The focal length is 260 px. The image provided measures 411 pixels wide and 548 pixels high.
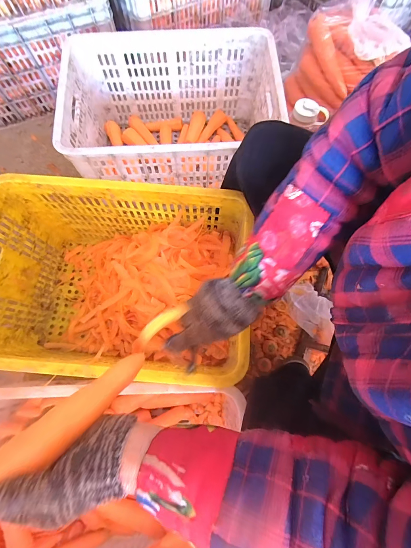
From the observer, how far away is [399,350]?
19.5 centimetres

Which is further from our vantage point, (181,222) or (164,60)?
(164,60)

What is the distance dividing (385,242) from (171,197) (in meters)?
0.42

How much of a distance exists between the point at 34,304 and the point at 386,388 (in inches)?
29.47

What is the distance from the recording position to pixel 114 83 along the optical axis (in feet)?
2.52

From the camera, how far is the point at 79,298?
742 mm

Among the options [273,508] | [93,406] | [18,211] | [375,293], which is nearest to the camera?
[273,508]

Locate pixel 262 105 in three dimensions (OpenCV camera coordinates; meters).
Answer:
(0.163, -0.481, 0.754)

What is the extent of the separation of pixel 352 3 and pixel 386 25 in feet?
0.35

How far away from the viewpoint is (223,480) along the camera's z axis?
0.21 meters

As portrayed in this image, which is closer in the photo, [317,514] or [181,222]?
[317,514]

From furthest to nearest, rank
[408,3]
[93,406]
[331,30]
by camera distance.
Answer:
[408,3]
[331,30]
[93,406]

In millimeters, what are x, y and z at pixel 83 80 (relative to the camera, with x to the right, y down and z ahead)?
(-330, -525, 717)

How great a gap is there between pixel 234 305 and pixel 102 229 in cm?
51.1

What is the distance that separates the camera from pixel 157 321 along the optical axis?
0.924ft

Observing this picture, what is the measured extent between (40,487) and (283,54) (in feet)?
4.17

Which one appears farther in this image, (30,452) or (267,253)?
(267,253)

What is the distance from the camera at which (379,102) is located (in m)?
0.21

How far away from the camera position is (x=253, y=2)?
0.92 meters

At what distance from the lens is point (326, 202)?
27.4cm

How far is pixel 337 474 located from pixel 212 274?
0.41 metres

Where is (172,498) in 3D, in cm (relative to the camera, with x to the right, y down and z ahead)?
(-2.6, 17.9, 21.2)

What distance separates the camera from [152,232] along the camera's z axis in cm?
68.4
